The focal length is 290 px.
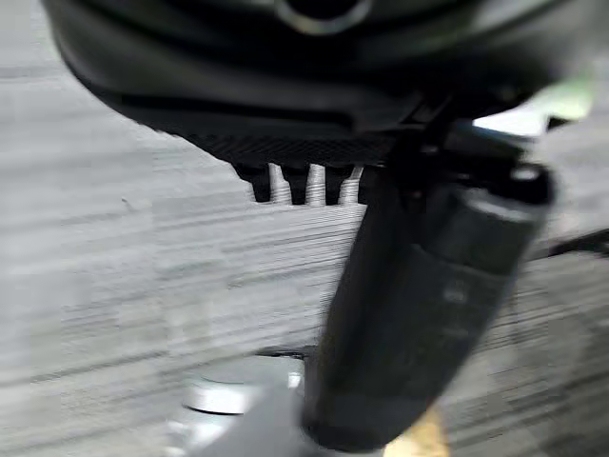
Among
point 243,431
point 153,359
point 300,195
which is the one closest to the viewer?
point 300,195

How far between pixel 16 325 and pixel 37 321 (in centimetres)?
3.7

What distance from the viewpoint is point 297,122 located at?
0.06 m

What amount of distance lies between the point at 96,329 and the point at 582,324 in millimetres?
1015

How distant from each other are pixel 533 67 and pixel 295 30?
0.122ft

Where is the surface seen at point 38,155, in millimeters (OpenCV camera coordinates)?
(-595, -183, 603)

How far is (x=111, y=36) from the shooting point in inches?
1.66

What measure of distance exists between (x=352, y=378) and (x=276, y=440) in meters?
0.20

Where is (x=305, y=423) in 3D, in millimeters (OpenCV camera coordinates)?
(-4, 55, 87)

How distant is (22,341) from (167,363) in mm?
261

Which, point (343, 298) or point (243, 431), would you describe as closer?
point (343, 298)

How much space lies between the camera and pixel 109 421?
0.49m

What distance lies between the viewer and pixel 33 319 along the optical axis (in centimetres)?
52.1

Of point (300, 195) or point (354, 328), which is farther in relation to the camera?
point (300, 195)

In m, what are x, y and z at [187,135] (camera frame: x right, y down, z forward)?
(-0.030, -0.025, 0.067)

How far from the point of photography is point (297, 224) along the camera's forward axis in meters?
0.63

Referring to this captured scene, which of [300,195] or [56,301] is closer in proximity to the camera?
[300,195]

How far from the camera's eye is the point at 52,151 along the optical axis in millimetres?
610

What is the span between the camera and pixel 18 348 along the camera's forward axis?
50.4 cm

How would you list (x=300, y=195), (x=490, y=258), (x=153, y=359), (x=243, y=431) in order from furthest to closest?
1. (x=153, y=359)
2. (x=243, y=431)
3. (x=300, y=195)
4. (x=490, y=258)

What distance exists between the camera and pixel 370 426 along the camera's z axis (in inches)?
2.78

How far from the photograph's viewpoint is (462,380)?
57.5cm

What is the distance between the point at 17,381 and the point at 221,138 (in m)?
0.71
